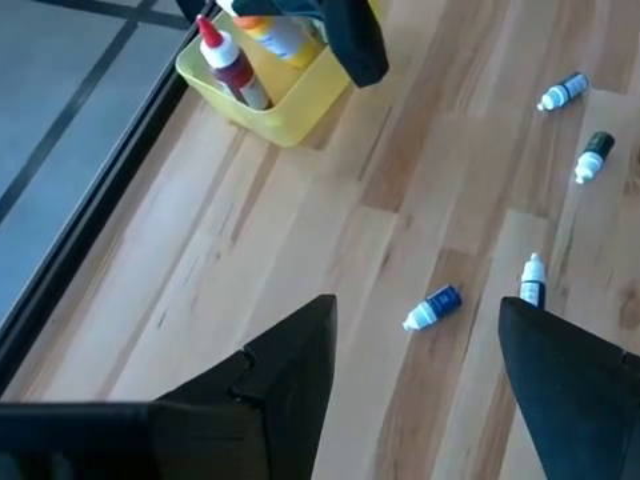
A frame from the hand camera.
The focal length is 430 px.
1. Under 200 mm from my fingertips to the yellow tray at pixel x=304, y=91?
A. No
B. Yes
A.
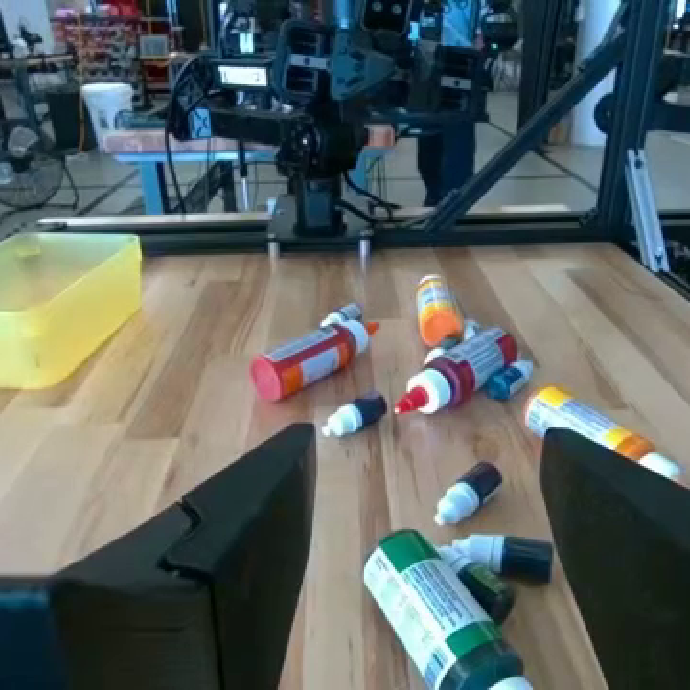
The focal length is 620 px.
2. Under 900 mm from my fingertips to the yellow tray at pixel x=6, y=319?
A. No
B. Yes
B.
